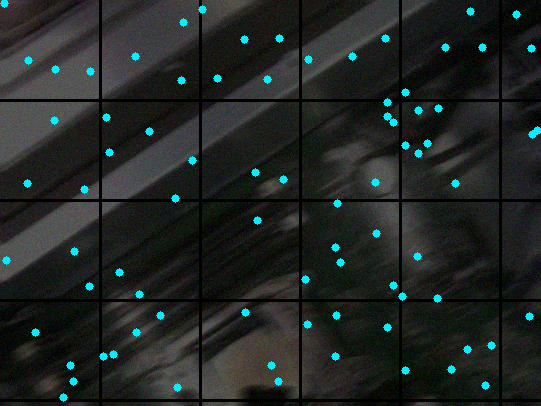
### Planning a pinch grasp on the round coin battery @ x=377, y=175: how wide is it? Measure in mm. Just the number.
24

